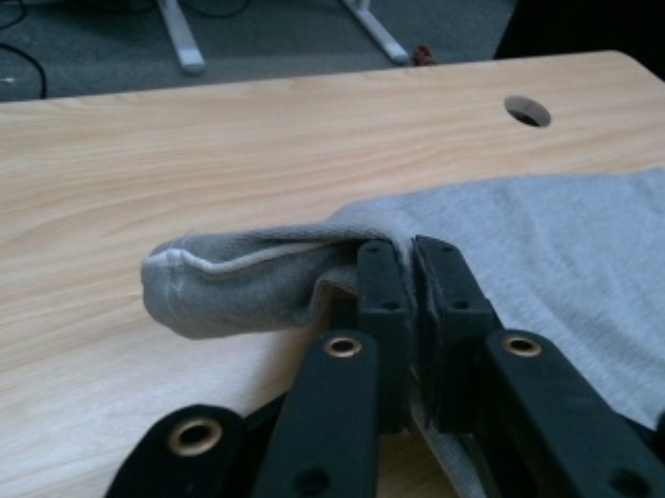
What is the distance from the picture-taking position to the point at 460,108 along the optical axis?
1.358 feet

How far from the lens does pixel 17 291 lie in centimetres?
24.0

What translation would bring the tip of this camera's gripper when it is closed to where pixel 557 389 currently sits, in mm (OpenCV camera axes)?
(14, 11, -54)

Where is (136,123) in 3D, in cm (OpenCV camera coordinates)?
(-13.9, -8.9, 32.9)

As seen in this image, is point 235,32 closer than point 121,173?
No

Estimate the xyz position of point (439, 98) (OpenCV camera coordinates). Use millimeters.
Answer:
(101, -141, 418)

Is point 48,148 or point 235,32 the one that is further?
point 235,32

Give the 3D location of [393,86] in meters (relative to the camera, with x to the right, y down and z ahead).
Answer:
(0.058, -0.152, 0.417)

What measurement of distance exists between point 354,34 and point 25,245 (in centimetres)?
173.3

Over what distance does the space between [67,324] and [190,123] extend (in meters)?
0.170

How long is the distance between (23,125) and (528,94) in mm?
438

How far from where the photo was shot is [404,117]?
39.0cm

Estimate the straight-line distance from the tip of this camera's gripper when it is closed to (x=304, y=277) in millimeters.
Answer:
36

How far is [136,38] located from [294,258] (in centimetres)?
163.2

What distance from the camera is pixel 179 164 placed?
1.021ft

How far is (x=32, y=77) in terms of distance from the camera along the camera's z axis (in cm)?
129.6

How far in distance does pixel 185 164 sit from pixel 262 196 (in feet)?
0.187

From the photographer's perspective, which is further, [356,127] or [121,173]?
[356,127]

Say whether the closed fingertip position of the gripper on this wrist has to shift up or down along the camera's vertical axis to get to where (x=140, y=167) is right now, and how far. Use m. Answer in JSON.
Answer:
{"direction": "up", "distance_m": 0.062}

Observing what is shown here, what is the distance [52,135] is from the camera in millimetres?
308

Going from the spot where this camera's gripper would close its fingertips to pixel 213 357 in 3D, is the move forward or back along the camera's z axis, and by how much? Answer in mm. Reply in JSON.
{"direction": "forward", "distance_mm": 122}

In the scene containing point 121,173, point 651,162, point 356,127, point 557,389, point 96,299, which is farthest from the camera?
point 651,162

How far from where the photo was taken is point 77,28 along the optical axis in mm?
1466

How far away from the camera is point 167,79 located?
1386 mm

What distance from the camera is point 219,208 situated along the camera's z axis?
0.967 feet

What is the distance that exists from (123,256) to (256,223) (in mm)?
79

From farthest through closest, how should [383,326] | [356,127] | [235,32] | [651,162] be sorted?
[235,32] → [651,162] → [356,127] → [383,326]
